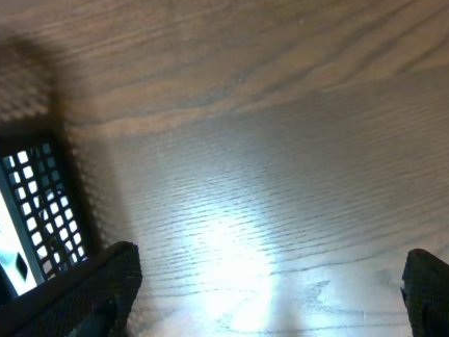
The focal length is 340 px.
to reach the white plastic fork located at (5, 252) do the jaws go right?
no
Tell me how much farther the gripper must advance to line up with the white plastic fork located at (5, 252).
Around 17.9 cm to go.
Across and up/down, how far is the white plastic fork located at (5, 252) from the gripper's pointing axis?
Move the gripper 25.7 cm to the left and 15.5 cm down.
